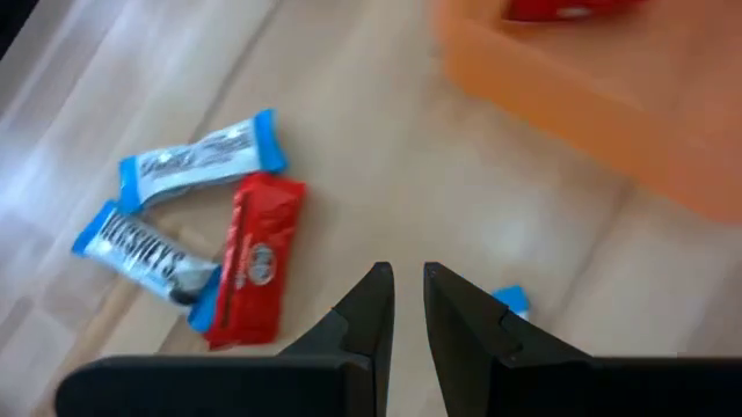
- Which half of the picture would contain the part of the orange tray at pixel (622, 80), right or left, after a flip that keeps the top and bottom edges where they are?
- left
- In a left-right flipped copy of this image, is the red candy at pixel (269, 197) to the left or right of the gripper?
- right
